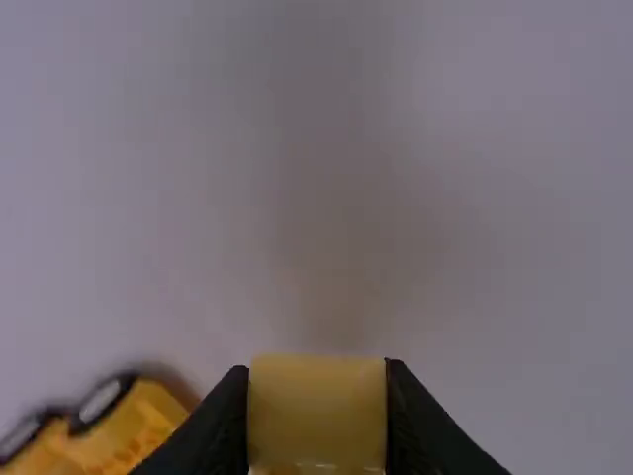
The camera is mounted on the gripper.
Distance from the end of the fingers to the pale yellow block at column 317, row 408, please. 1.3 centimeters
